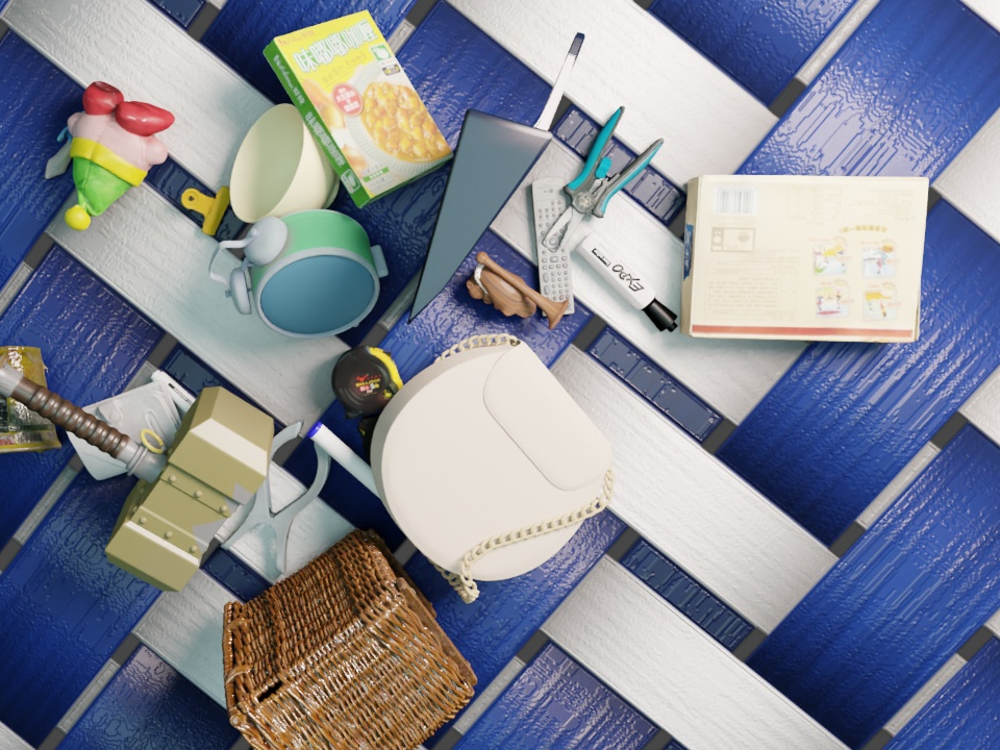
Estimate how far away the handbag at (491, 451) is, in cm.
91.9
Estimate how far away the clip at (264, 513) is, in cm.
100.0
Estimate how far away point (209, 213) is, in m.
0.95
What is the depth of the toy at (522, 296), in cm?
94.1
